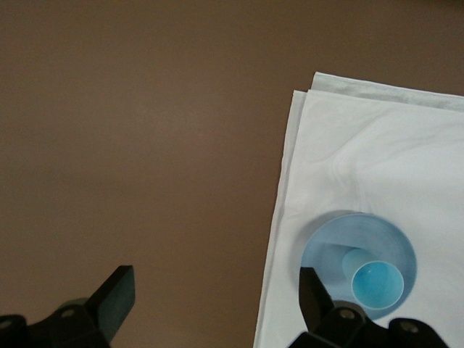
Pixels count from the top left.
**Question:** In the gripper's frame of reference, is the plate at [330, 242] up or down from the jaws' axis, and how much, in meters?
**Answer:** 0.08 meters down

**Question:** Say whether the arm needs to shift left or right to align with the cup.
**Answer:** right

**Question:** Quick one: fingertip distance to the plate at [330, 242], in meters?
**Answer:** 0.39 meters

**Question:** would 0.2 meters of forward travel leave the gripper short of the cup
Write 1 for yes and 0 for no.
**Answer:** 1

